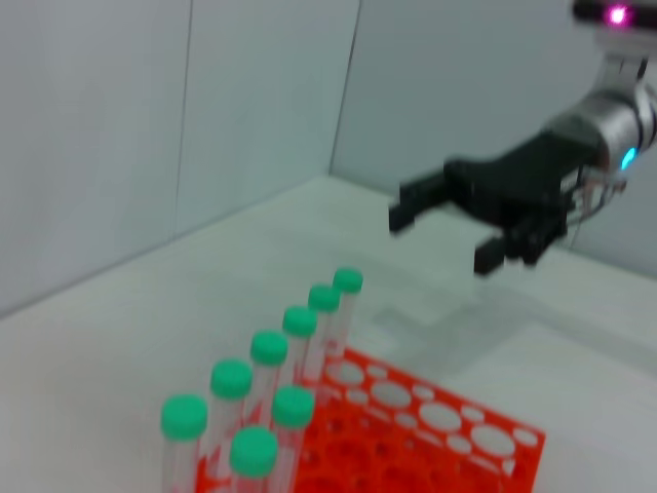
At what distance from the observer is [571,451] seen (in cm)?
49.7

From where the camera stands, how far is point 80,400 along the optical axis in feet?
1.460

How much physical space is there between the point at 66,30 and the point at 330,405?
0.339 m

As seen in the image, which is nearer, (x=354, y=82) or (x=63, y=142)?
(x=63, y=142)

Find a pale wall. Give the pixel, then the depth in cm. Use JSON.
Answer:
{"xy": [206, 124], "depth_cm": 68.3}

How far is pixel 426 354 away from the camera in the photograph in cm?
58.5

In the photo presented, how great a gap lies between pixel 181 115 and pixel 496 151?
18.89 inches

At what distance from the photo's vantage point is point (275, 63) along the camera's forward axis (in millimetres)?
764

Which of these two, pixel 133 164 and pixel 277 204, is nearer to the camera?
pixel 133 164

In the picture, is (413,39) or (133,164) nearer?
(133,164)

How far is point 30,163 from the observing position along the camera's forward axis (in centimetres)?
48.9

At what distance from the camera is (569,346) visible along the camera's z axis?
0.652m

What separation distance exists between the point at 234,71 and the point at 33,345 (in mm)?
363

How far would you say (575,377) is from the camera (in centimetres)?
59.8

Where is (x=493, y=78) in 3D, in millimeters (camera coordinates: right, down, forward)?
(239, -239, 880)

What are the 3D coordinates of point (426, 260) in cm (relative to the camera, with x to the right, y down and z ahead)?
(13.1, 1.4, 78.5)

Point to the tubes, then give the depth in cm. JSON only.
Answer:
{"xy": [346, 281], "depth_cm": 43.1}

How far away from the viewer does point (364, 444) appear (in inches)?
15.12

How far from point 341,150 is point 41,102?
590 millimetres
